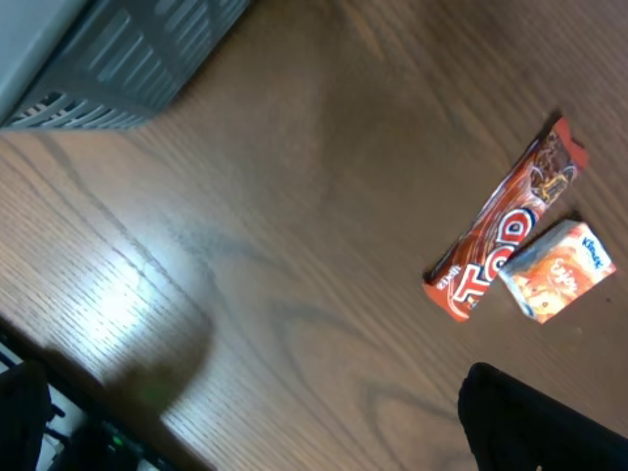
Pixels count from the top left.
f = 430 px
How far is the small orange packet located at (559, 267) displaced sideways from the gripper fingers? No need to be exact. 0.24 metres right.
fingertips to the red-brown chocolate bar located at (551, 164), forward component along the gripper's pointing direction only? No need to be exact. Something like 0.26 metres.
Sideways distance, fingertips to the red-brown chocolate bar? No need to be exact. About 0.24 metres right, I think.
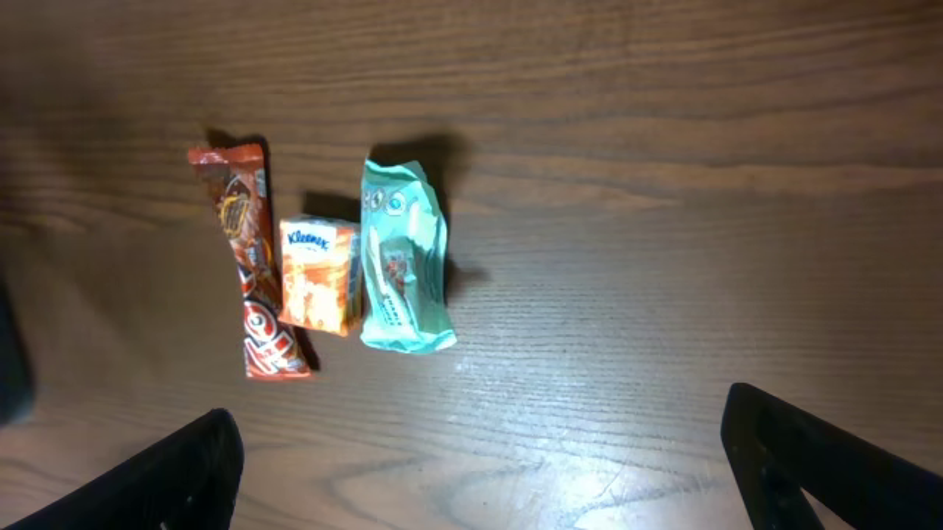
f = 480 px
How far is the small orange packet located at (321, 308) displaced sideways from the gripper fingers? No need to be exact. 0.10 metres left.
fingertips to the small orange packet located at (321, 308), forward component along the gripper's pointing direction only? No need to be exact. Something like 0.20 metres.
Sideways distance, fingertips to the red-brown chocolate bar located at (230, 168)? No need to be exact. About 0.16 metres left, I think.
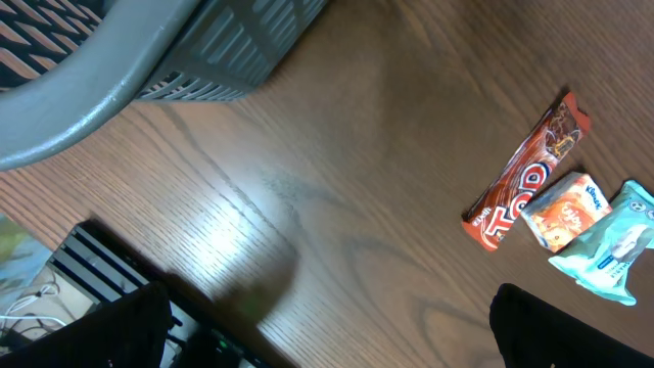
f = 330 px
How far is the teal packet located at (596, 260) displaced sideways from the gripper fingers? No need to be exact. 0.27 metres right.
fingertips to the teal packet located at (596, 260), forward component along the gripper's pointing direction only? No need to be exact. Something like 0.20 metres.
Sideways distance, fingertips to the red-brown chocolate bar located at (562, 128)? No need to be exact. About 0.24 metres right, I think.
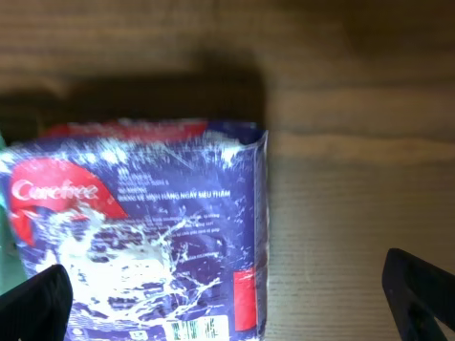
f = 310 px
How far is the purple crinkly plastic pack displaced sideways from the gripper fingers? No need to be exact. 0.04 metres left.
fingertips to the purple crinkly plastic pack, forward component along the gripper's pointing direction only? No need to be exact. Something like 0.05 metres.
